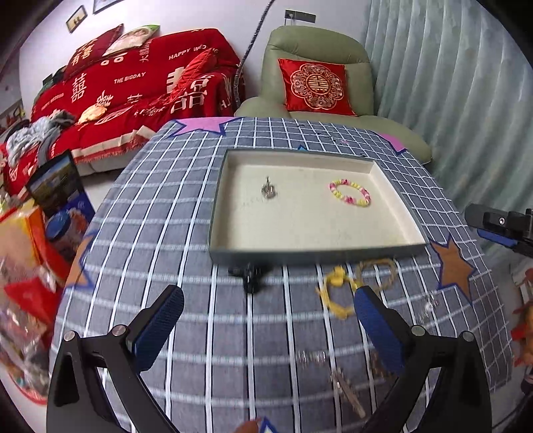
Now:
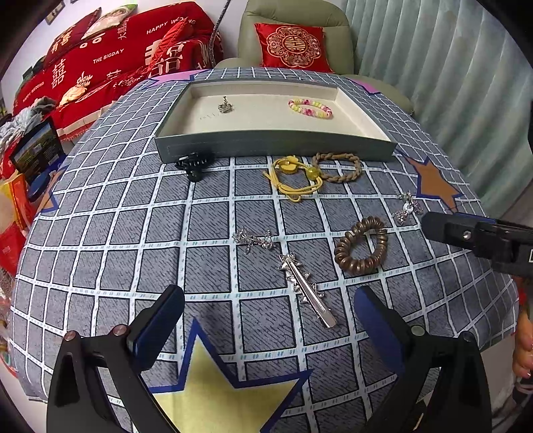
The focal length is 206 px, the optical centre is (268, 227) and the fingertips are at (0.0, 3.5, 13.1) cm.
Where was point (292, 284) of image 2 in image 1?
[337, 388]
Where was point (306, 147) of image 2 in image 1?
[350, 255]
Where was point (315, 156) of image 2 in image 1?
[358, 264]
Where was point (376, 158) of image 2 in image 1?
[408, 254]
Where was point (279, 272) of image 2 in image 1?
[328, 381]
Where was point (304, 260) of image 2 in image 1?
[347, 370]
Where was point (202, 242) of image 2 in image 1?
[266, 359]
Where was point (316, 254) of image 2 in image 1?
[356, 364]
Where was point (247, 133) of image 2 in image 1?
[301, 252]
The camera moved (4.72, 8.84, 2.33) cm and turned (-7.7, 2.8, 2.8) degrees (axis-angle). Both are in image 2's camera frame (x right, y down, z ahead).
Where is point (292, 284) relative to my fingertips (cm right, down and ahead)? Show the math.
Match in image 1: (337, 388)
Lens distortion: too large to triangulate
Depth ≈ 14.2 cm
Right of the camera = (x - centre x) × depth / focal length = (292 - 268) × 14.2 / 206 = 1.7 cm
Down from the camera = (y - centre y) × depth / focal length = (284 - 227) × 14.2 / 206 = 3.9 cm
From the fingertips = (right, down, depth) - fingertips = (1.7, 3.9, 14.2) - (0.0, 3.5, 13.1) = (1.7, 0.4, 1.1) cm
Between the fingers? maybe
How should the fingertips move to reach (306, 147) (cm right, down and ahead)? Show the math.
Match in image 1: (350, 255)
Lens distortion: too large to triangulate
Depth ≈ 21.1 cm
Right of the camera ≈ 4.1 cm
Down from the camera ≈ -8.9 cm
From the fingertips = (right, down, depth) - fingertips = (4.1, -8.9, 21.1) - (0.0, 3.5, 13.1) = (4.1, -12.4, 8.0) cm
Between the fingers? no
